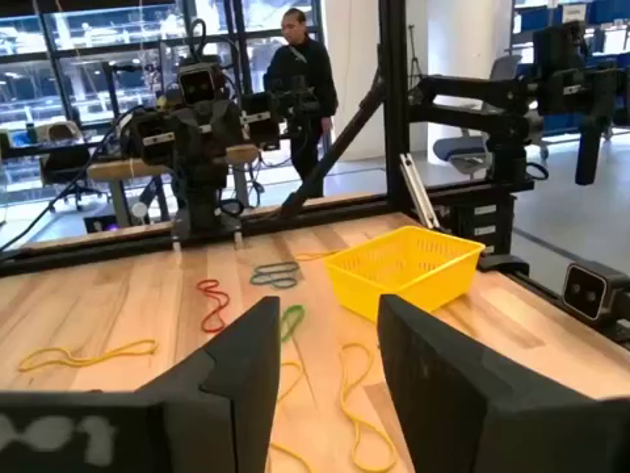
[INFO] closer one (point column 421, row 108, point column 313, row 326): point column 313, row 326
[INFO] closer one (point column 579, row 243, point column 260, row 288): point column 260, row 288
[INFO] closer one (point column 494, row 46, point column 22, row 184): point column 494, row 46
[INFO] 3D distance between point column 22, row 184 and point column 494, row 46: 3.91 meters
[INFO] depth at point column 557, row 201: 3.21 meters
